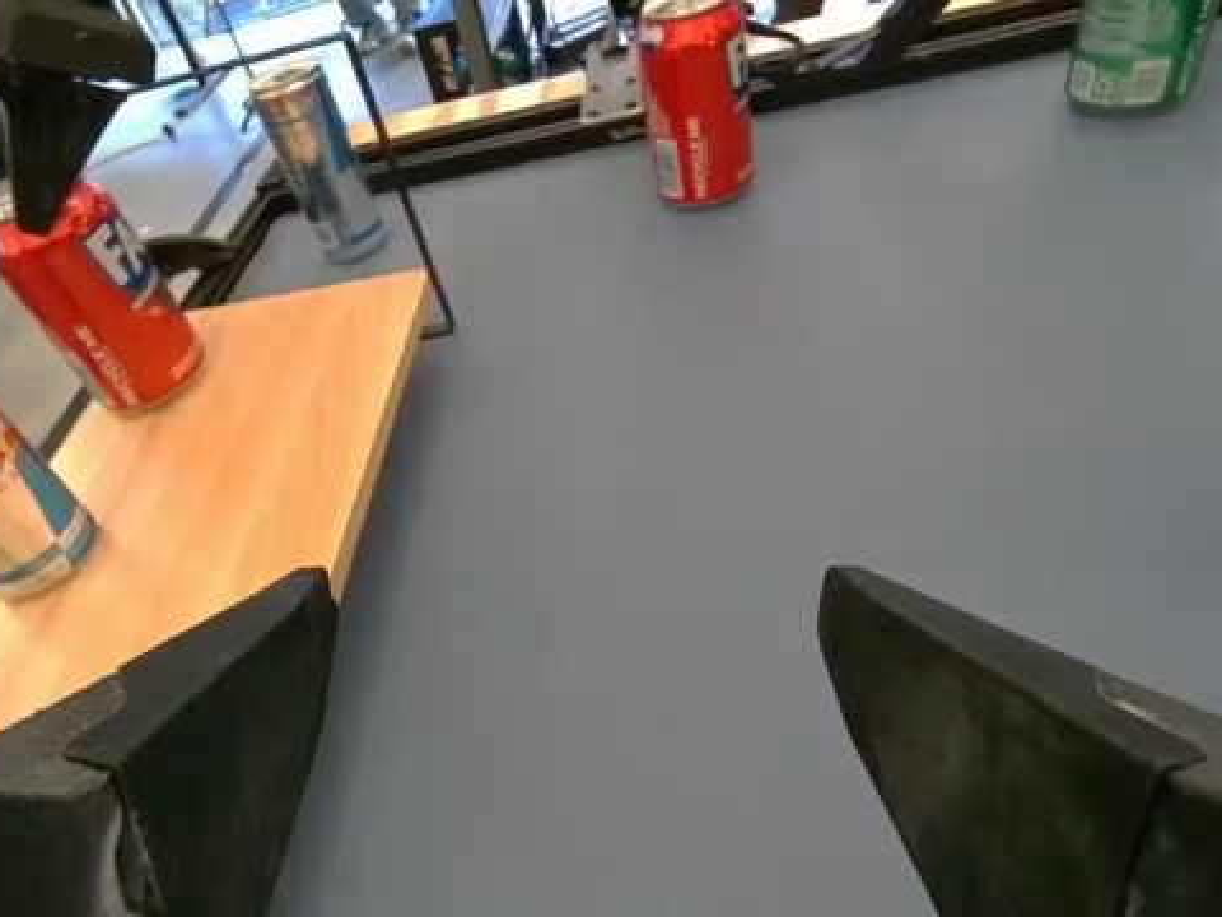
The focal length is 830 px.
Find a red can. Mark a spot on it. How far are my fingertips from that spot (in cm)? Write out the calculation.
Where the fingertips would meet: pixel (577, 610), depth: about 11.0 cm
Red can: pixel (693, 138), depth: about 53.1 cm
Forward = object depth - fingertip depth = 53.1 - 11.0 = 42.1 cm
Right of the fingertips: about 11.4 cm
Down from the fingertips: about -23.1 cm
Total distance = sqrt(forward^2 + right^2 + down^2) = sqrt(42.1^2 + 11.4^2 + (-23.1)^2) = 49.4 cm
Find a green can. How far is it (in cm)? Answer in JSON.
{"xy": [1141, 36], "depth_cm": 47.4}
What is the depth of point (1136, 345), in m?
0.37
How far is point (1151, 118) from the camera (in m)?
0.50
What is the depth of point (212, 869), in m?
0.07
